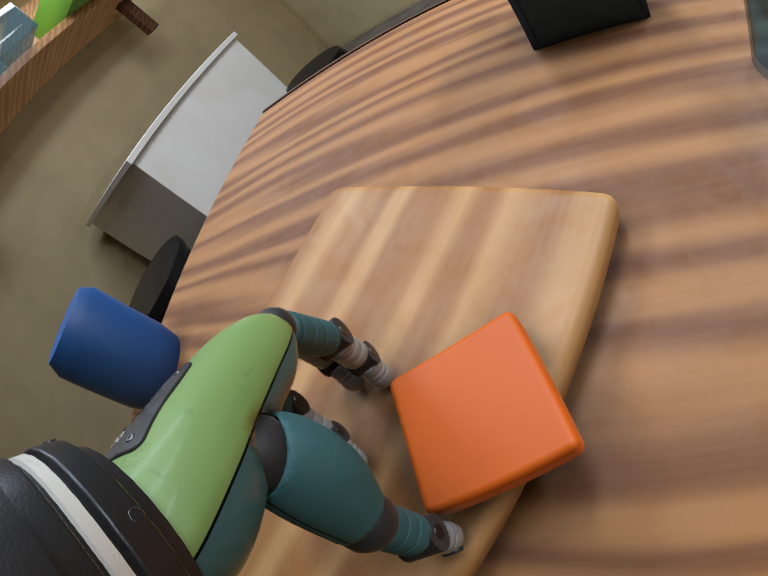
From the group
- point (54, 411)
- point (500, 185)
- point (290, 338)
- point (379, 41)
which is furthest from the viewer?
point (54, 411)

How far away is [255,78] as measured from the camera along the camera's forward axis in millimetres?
1861

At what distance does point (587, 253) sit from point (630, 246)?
38 mm

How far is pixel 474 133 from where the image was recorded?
314mm

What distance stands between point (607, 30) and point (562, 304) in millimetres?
308

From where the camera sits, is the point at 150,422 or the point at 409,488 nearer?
the point at 150,422

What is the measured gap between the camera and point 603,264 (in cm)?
17.5

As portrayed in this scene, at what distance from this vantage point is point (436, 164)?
0.324 m

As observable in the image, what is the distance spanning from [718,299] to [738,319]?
0.015 m

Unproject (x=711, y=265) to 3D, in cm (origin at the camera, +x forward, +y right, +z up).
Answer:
(15.0, 17.1, 1.2)

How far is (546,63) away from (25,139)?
270.9cm

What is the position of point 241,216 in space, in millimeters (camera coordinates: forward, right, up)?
(549, -215, 108)

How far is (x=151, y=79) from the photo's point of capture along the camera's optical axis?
226.1cm

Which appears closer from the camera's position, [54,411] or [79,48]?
[54,411]

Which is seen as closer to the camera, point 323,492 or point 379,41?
point 323,492

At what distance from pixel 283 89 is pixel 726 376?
2.387 metres

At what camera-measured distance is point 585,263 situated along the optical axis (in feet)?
0.572

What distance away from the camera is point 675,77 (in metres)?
0.207

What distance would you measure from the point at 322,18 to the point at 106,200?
363.9 cm

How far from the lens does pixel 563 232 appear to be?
7.47 inches

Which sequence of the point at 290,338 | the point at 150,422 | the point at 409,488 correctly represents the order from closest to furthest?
the point at 150,422, the point at 290,338, the point at 409,488

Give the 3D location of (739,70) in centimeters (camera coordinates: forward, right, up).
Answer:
(16.9, 27.0, 16.5)

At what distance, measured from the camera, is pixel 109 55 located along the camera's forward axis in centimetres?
195.6
